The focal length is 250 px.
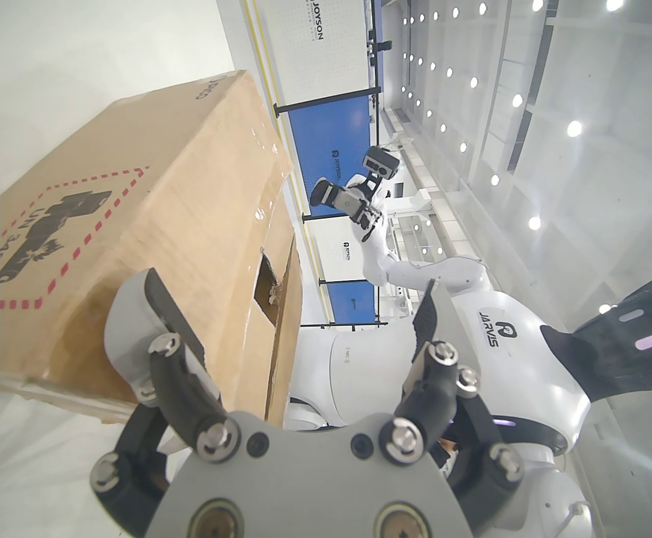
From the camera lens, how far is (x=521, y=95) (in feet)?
12.939

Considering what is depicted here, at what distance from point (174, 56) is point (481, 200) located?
648.4 cm

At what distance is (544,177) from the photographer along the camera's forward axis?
387.8 cm

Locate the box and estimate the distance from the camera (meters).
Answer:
(153,204), 0.121 meters

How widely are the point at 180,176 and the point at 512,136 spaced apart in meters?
6.158

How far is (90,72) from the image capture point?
230 mm

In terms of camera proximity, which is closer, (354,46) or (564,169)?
(354,46)

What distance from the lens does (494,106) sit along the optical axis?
4.553m

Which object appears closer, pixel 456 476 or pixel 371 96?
pixel 456 476

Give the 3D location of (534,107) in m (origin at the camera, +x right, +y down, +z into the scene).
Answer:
(3.788, -2.819, 3.811)

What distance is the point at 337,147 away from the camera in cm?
286.5

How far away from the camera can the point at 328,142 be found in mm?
2847

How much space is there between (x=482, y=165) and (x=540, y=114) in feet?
4.685

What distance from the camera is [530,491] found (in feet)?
0.972

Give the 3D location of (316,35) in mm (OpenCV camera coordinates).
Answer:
(47, -2248, 2191)

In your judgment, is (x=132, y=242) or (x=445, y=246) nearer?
(x=132, y=242)

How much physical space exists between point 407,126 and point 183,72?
24.999 ft

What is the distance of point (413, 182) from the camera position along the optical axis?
646.3 centimetres
